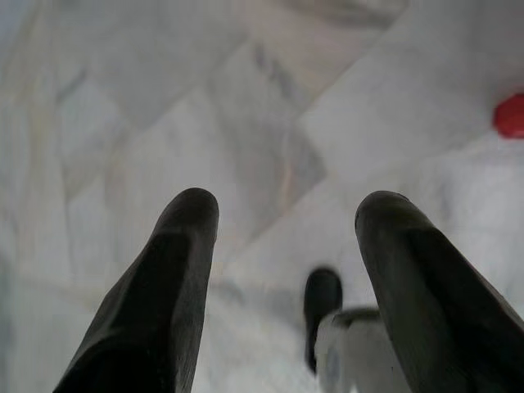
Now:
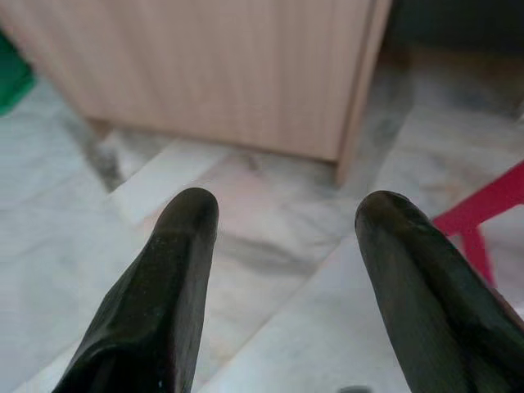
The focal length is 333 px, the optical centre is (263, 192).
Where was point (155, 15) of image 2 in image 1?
out of view
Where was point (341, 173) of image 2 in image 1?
out of view
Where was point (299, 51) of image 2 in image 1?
out of view
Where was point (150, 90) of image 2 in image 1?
out of view
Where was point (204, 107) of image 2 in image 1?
out of view
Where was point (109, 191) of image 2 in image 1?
out of view
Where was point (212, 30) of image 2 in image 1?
out of view
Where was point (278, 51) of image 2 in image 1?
out of view
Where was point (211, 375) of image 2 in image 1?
[305, 108]
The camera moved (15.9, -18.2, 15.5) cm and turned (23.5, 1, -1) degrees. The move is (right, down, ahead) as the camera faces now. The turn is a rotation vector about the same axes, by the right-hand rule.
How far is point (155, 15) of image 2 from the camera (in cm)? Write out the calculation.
Match in image 1: out of view, so can't triangulate
Depth ≈ 44.3 cm
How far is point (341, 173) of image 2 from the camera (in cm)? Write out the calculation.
Match in image 1: out of view, so can't triangulate
Depth ≈ 65.3 cm
